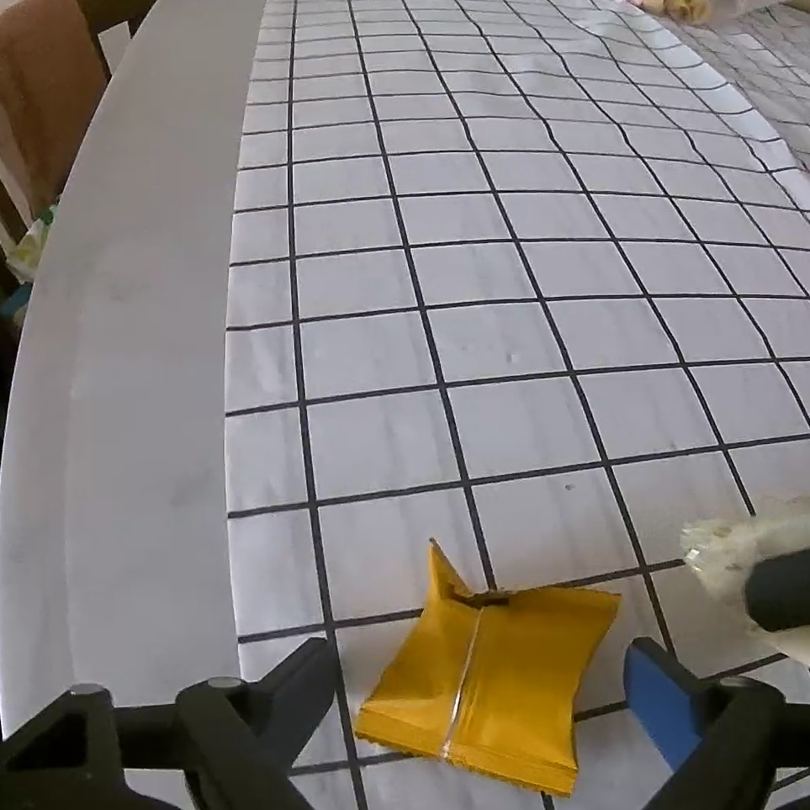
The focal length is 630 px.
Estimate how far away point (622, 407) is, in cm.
21.5
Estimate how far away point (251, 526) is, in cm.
17.8
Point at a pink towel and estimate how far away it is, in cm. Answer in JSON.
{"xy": [34, 81], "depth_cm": 41.6}
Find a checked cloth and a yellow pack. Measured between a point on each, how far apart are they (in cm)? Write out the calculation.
Checked cloth: pixel (530, 274), depth ≈ 24.4 cm
Yellow pack: pixel (487, 686), depth ≈ 14.7 cm
Difference across the image ≈ 13.7 cm
Depth difference = 24.4 - 14.7 = 9.7 cm
Total distance = √(difference across the image² + depth difference²) = √(13.7² + 9.7²) = 16.8 cm
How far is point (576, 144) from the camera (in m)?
0.30
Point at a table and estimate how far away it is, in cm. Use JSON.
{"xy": [108, 358], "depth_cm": 20.2}
